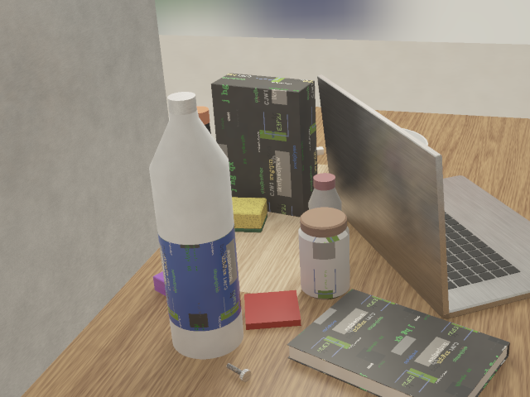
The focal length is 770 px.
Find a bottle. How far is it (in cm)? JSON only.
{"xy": [196, 235], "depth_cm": 84.0}
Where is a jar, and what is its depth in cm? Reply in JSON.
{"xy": [324, 253], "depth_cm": 97.3}
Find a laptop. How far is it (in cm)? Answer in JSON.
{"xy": [411, 212], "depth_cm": 95.4}
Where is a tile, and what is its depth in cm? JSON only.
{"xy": [272, 310], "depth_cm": 97.9}
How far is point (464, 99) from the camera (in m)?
4.319
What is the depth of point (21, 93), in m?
1.322
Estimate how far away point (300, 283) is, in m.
1.051
